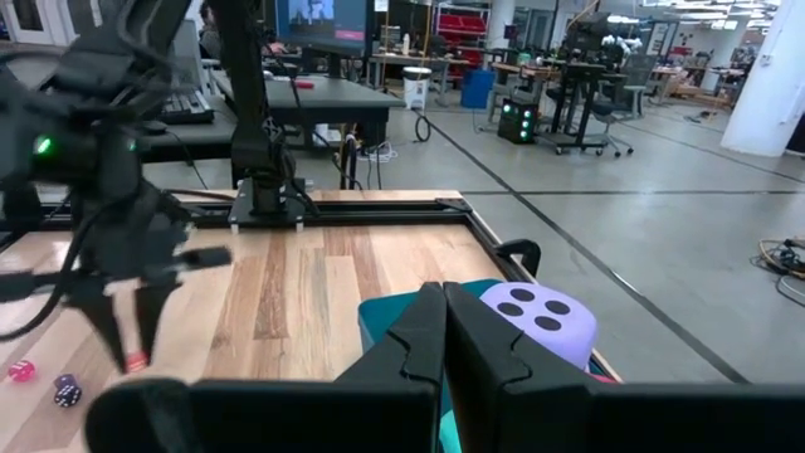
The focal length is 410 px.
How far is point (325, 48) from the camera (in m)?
1.06
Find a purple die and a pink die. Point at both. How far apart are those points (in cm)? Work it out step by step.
Purple die: pixel (549, 315), depth ≈ 28.0 cm
Pink die: pixel (23, 370), depth ≈ 38.8 cm
Difference in the image plane ≈ 47.0 cm
Depth difference = 38.8 − 28.0 = 10.8 cm
Distance = √(difference in the image plane² + depth difference²) = √(47.0² + 10.8²) = 48.2 cm
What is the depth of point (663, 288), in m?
2.24
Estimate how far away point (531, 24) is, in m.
5.15
